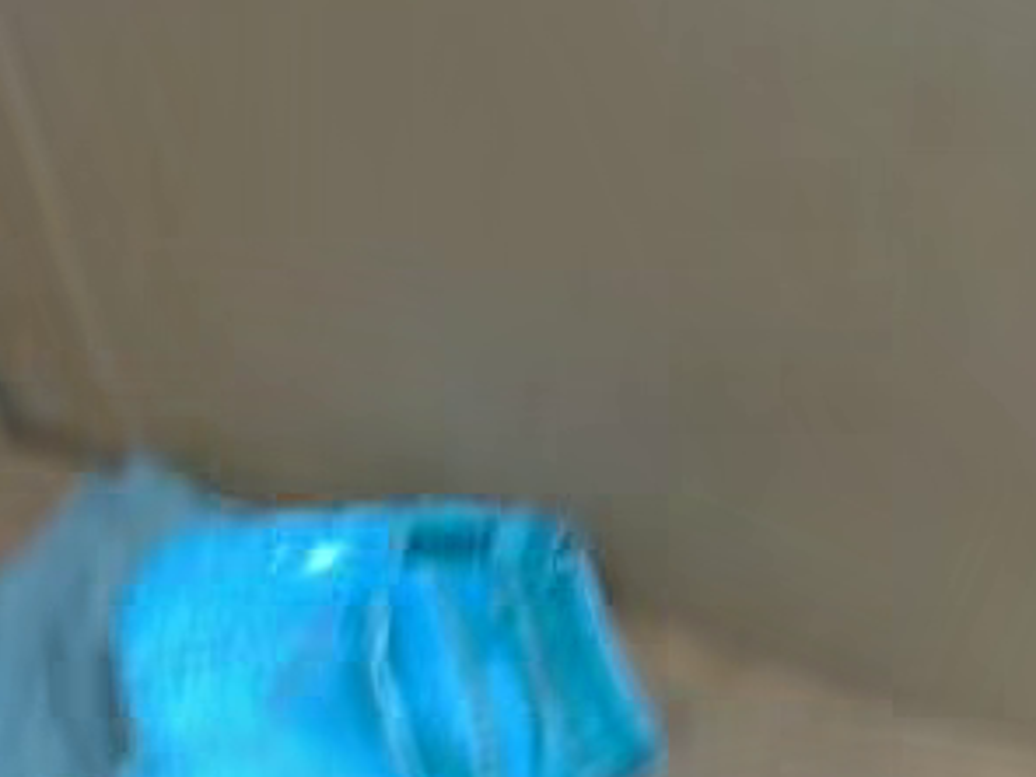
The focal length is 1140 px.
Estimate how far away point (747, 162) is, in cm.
49.1
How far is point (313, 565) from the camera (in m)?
0.59
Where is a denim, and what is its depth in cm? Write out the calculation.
Location: (383, 701)
Endpoints: (127, 772), (653, 718)
Apparent size = √((653 - 127)² + (772 - 718)²) = 529 px
Actual size ≈ 23.3 cm
Distance = focal length × actual size / apparent size = 1140 × 23.3 / 529 = 50.2 cm
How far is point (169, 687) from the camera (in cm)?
52.2
